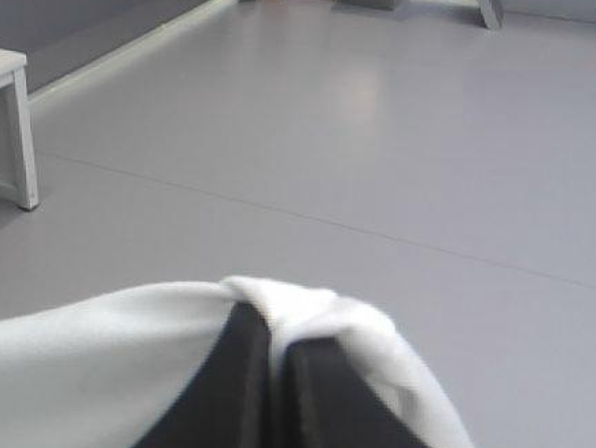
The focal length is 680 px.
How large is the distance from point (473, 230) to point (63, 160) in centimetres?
160.0

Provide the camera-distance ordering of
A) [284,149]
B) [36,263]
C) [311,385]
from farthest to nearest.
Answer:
[284,149] > [36,263] > [311,385]

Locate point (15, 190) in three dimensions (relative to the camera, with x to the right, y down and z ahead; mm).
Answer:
(-1008, -120, 2385)

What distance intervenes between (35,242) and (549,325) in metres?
1.59

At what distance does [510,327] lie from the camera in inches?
77.56

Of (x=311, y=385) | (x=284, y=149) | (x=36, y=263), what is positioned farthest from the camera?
(x=284, y=149)

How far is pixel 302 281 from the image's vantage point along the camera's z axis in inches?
81.97

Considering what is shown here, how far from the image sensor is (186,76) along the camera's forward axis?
3.59m

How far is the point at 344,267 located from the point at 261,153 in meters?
0.85

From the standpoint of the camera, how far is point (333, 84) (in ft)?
11.78

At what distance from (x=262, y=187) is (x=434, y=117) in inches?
44.43

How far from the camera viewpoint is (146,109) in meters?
3.18

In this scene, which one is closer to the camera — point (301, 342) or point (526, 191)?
point (301, 342)

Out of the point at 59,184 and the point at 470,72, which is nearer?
the point at 59,184

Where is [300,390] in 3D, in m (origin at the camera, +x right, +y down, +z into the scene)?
(0.000, 0.022, 0.091)

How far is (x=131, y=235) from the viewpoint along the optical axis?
2.25 m

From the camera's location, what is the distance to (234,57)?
12.788 feet

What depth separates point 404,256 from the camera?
2239mm

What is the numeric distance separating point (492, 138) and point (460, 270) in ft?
3.74

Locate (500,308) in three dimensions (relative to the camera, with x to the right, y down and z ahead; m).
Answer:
(0.587, 0.242, 2.041)

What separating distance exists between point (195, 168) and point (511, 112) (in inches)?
66.35

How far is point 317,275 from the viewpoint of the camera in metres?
2.12

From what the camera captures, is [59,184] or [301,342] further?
[59,184]
